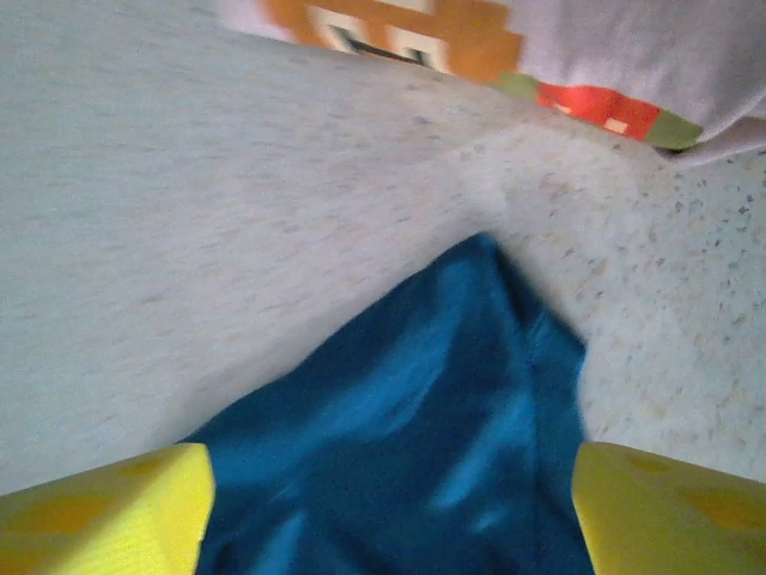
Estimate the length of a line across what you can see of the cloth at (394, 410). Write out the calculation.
True span ≈ 18.8 cm
Opposite edges: (216, 417), (576, 403)
Span in pixels = √((576 - 216)² + (417 - 403)²) = 360 px
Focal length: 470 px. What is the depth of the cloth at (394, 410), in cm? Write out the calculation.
Distance from the camera = focal length × true span / span in pixels = 470 × 18.8 / 360 = 24.5 cm
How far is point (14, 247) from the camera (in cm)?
30.1
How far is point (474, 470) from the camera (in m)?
0.223
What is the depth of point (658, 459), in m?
0.081
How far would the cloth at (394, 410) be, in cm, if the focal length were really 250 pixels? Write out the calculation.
Distance from the camera = focal length × true span / span in pixels = 250 × 18.8 / 360 = 13.1 cm
